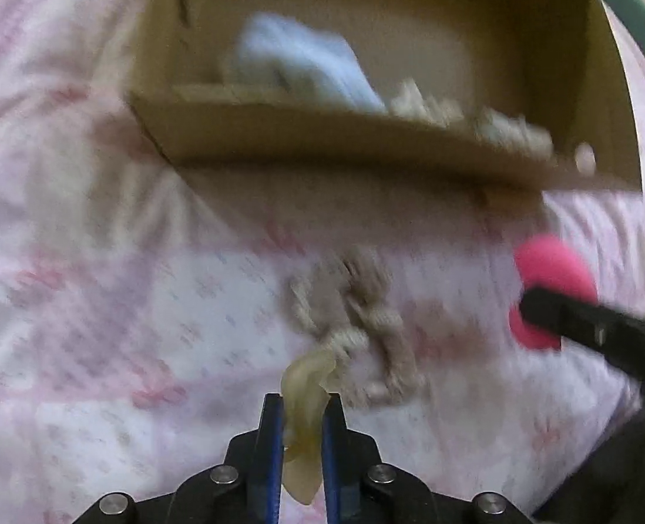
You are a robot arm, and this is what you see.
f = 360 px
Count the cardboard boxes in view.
One
I want to know how far the surface at <338, 281> is from the camera. Give it in centimetres. Digits only.
17.5
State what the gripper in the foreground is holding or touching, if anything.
It is holding a floppy, translucent yellowish item between its black jaws.
How far away does the beige knitted scrunchie at <355, 329> sit from the point where this was shot, in centimetres? Digits only.
16.4
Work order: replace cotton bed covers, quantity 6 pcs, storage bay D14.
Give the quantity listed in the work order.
6 pcs
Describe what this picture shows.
A black gripper holds a yellowish, translucent item above a pink patterned cloth, with a twisted beige item and an open cardboard box beyond it and a bright pink object at the right.
